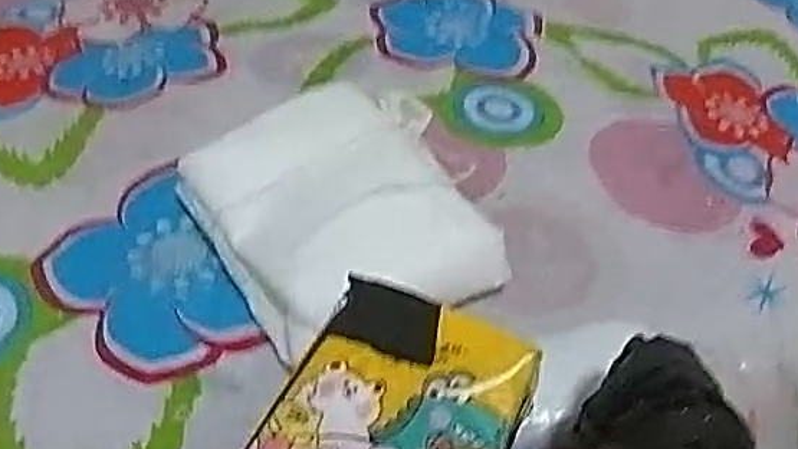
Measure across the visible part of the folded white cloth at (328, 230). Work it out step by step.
True span ≈ 6.8 cm
Endpoints: (241, 286), (436, 162)
Apparent span = √((436 − 241)² + (286 − 162)²) = 231 px
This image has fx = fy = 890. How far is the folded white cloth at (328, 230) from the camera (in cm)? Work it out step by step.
Distance = focal length × true span / apparent span = 890 × 6.8 / 231 = 26.2 cm
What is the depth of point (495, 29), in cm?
37.1
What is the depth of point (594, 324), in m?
0.247
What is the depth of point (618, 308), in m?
0.251
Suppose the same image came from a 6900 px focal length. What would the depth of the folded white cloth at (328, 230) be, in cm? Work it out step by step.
Distance = focal length × true span / apparent span = 6900 × 6.8 / 231 = 203.1 cm
